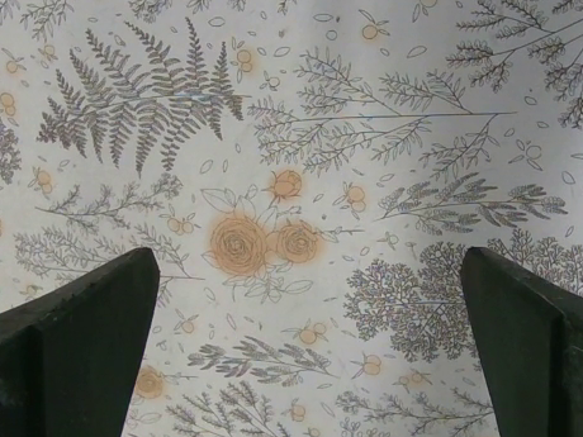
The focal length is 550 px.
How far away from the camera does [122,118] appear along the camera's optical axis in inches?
14.55

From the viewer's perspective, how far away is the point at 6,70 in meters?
0.38

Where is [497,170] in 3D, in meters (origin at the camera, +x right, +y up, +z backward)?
(0.120, 0.028, -0.313)

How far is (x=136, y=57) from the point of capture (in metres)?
0.35

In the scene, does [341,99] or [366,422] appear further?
[366,422]

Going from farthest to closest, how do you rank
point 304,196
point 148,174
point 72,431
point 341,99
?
point 148,174 → point 304,196 → point 341,99 → point 72,431

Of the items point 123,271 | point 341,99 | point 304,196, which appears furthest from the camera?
point 304,196

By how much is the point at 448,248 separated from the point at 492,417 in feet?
0.39

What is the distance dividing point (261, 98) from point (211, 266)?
0.12 m

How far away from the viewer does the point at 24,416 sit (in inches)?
3.37

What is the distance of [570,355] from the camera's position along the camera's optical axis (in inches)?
3.45

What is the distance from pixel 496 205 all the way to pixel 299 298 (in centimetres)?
14.1

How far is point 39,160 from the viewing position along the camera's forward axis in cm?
39.7

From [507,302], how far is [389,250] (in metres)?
0.23

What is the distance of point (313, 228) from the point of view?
0.35 meters

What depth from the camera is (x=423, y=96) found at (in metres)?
0.31

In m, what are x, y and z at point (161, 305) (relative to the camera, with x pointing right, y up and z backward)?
(-0.094, -0.063, -0.404)

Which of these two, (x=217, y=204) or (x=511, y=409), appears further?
(x=217, y=204)

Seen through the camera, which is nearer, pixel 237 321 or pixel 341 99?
pixel 341 99

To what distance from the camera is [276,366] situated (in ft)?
1.29

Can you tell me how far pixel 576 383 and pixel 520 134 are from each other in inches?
9.67

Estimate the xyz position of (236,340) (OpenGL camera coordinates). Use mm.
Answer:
(-39, -86, -396)

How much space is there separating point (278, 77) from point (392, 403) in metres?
0.23
